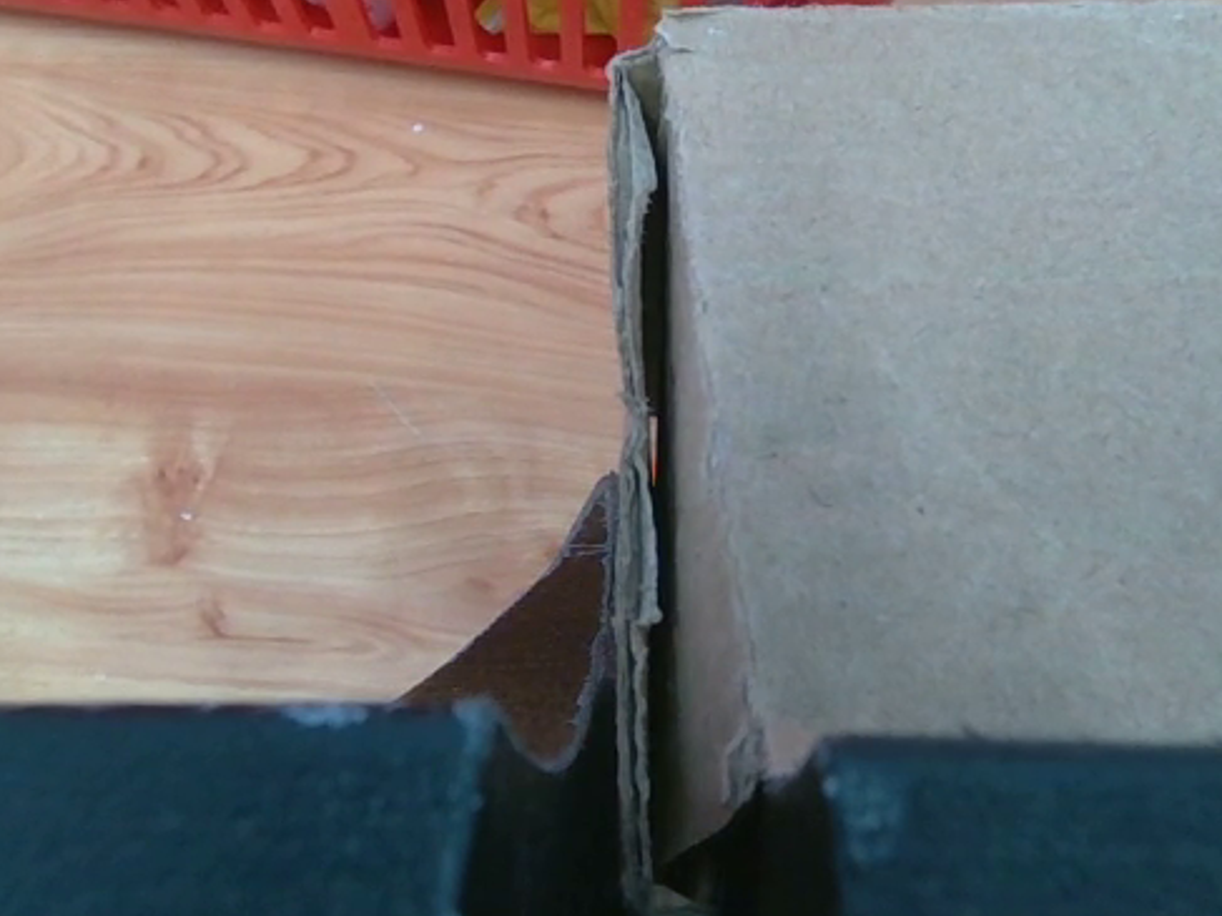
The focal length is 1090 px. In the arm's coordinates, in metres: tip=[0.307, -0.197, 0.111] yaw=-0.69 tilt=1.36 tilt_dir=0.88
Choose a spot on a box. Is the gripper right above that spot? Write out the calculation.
Box: pixel (1165, 314)
Spot straight below the gripper: (661, 503)
Offset right in the picture ≈ 0.036 m
Offset up in the picture ≈ -0.013 m (as if seen from straight overhead; perspective puts the point's pixel above the landing spot)
Picture right, in the arm's axes = (cos(yaw), sin(yaw)) = (cos(-0.69), sin(-0.69)) = (0.771, -0.637)
Picture up, in the arm's axes = (-sin(yaw), cos(yaw)) = (0.637, 0.771)
Move = offset right · picture right + offset up · picture up = 0.036 · (0.771, -0.637) + (-0.013) · (0.637, 0.771) = (0.019, -0.033) m
Target = tip + move = (0.307, -0.197) + (0.019, -0.033) = (0.326, -0.230) m
Distance to move = √(0.019² + (-0.033)²) = 0.038 m
Lined up (within 0.02 m)? 0.038 ≥ 0.02, so no
